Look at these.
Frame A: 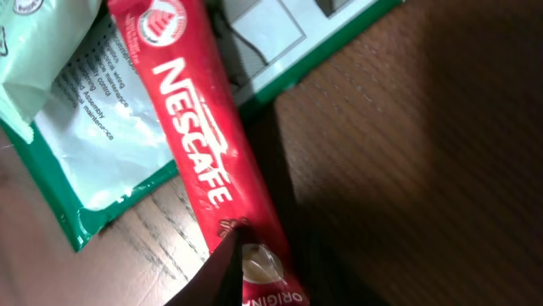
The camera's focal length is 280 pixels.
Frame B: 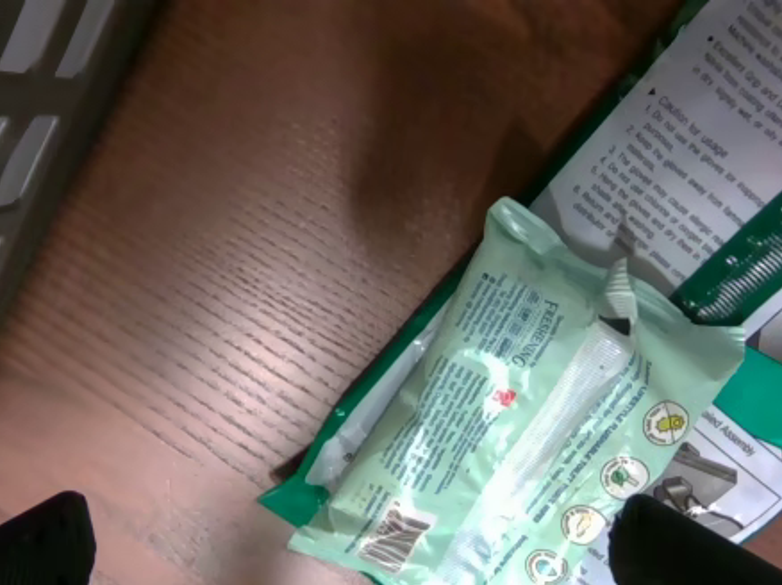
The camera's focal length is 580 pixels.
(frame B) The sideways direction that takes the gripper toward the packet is right.
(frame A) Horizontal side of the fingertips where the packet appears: left
